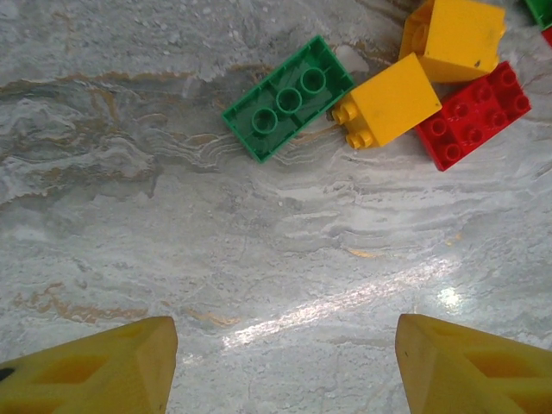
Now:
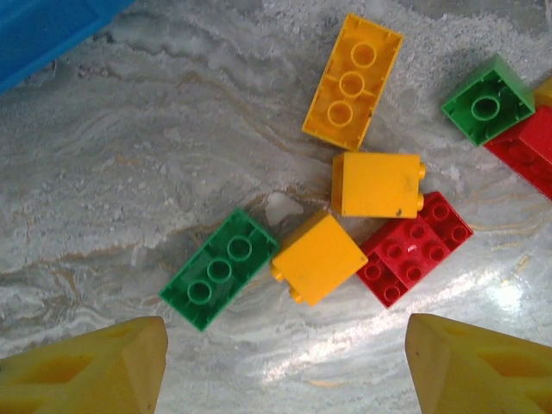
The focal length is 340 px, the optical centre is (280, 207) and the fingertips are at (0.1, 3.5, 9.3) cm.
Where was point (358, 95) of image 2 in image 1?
out of view
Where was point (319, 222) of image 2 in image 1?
[402, 59]
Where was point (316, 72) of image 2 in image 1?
out of view
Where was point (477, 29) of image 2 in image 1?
out of view
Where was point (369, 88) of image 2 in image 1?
out of view
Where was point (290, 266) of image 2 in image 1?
[367, 101]
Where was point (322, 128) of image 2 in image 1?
out of view
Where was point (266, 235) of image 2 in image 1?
[344, 70]
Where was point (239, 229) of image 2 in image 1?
[316, 61]
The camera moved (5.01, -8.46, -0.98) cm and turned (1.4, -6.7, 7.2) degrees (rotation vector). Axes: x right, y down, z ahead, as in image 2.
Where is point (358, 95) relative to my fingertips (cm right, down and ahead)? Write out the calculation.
In image 1: out of view, so can't triangulate
Estimated depth: about 17.5 cm
Right of the camera = (x - centre x) * depth / focal length = (358 - 280) * 17.5 / 340 = 4.0 cm
Down from the camera = (y - centre y) * depth / focal length = (95 - 207) * 17.5 / 340 = -5.8 cm
From the fingertips = (right, down, depth) - fingertips = (4.0, -5.8, 17.5) - (0.1, 3.5, 9.3) = (3.9, -9.3, 8.2) cm
If I closed now, would that point be between the fingertips? no
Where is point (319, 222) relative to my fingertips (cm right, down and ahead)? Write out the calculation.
In image 1: (402, 59)
Lens distortion: small
Corrected for the turn = (402, 59) rotated by (-1.4, 6.7, -7.2) degrees = (427, 45)
Parallax in y = 45 - 222 = -177 px
Pixels from centre = 45 - 207 = -162 px
Depth = (focal length * move down - pixels from centre * move ahead) / parallax = (340 * (-8.46) - (-162) * (-0.98)) / (-177) = (-2876.4 - 158.76) / (-177) = -3035.16 / (-177) = 17.1 cm
Right of the camera = (x - centre x) * depth / focal length = (319 - 280) * 17.1 / 340 = 2.0 cm
Down from the camera = (y - centre y) * depth / focal length = (222 - 207) * 17.1 / 340 = 0.8 cm
From the fingertips = (right, down, depth) - fingertips = (2.0, 0.8, 17.1) - (0.1, 3.5, 9.3) = (1.9, -2.7, 7.8) cm
If I closed now, would that point be between the fingertips? no
